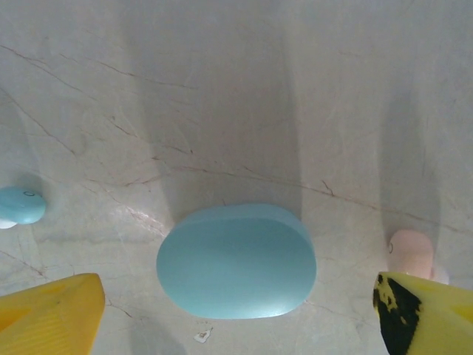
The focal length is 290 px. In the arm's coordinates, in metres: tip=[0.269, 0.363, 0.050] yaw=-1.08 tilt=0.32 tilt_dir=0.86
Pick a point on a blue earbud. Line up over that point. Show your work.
Blue earbud: pixel (21, 205)
Going straight down, the gripper lands at: (241, 272)
Gap right in the image ≈ -0.100 m
Gap up in the image ≈ 0.019 m
Image right, in the arm's axes = (cos(yaw), sin(yaw)) = (cos(-1.08), sin(-1.08)) = (0.471, -0.882)
Image up, in the arm's axes = (-sin(yaw), cos(yaw)) = (0.882, 0.471)
Move = gap right × image right + gap up × image up = -0.100 × (0.471, -0.882) + 0.019 × (0.882, 0.471) = (-0.030, 0.097) m
Goal = tip + move = (0.269, 0.363) + (-0.030, 0.097) = (0.239, 0.460) m
Length of the move = √((-0.030)² + 0.097²) = 0.102 m
Lined up before the move (within 0.02 m)? 0.102 ≥ 0.02, so no
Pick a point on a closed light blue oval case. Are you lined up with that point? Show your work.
Closed light blue oval case: pixel (236, 260)
Going straight down, the gripper lands at: (241, 272)
Gap right in the image ≈ -0.001 m
Gap up in the image ≈ 0.004 m
Image right, in the arm's axes = (cos(yaw), sin(yaw)) = (cos(-1.08), sin(-1.08)) = (0.471, -0.882)
Image up, in the arm's axes = (-sin(yaw), cos(yaw)) = (0.882, 0.471)
Move = gap right × image right + gap up × image up = -0.001 × (0.471, -0.882) + 0.004 × (0.882, 0.471) = (0.003, 0.003) m
Goal = tip + move = (0.269, 0.363) + (0.003, 0.003) = (0.272, 0.366) m
Length of the move = √(0.003² + 0.003²) = 0.004 m
Lined up (within 0.02 m)? 0.004 < 0.02, so yes
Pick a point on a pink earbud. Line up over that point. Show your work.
Pink earbud: pixel (412, 254)
Going straight down, the gripper lands at: (241, 272)
Gap right in the image ≈ 0.067 m
Gap up in the image ≈ 0.000 m
Image right, in the arm's axes = (cos(yaw), sin(yaw)) = (cos(-1.08), sin(-1.08)) = (0.471, -0.882)
Image up, in the arm's axes = (-sin(yaw), cos(yaw)) = (0.882, 0.471)
Move = gap right × image right + gap up × image up = 0.067 × (0.471, -0.882) + 0.000 × (0.882, 0.471) = (0.032, -0.059) m
Goal = tip + move = (0.269, 0.363) + (0.032, -0.059) = (0.301, 0.304) m
Length of the move = √(0.032² + (-0.059)²) = 0.067 m
Lined up before the move (within 0.02 m)? 0.067 ≥ 0.02, so no
